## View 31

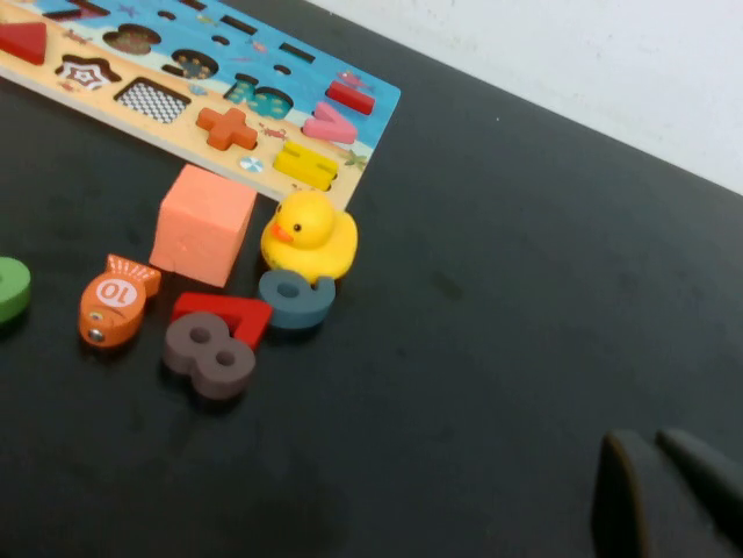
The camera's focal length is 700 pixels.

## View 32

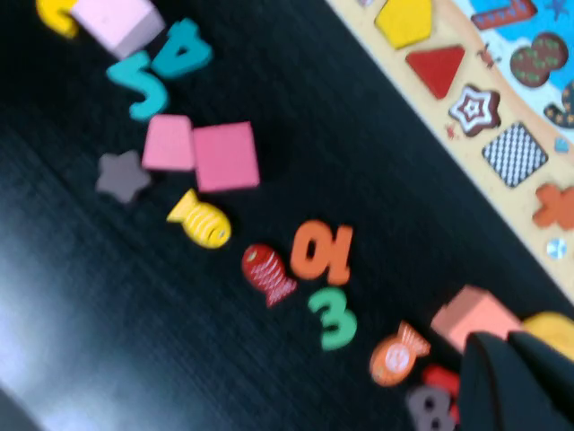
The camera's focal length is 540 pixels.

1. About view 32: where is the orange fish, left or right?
right
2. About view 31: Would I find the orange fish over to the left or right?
left
